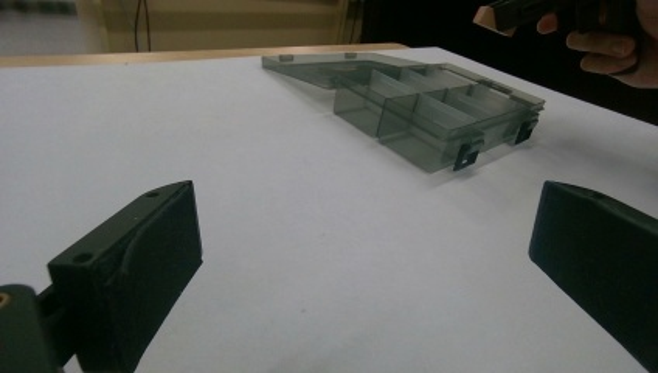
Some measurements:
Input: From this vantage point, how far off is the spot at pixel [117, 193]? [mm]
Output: 197 millimeters
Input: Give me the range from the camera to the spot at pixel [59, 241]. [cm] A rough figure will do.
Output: 16 centimeters
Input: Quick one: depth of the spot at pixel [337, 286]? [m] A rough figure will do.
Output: 0.17 meters
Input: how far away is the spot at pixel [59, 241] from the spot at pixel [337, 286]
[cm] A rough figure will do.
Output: 14 centimeters
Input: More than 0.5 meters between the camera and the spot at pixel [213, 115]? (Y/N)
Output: N
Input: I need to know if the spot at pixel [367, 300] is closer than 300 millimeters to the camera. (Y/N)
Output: Y
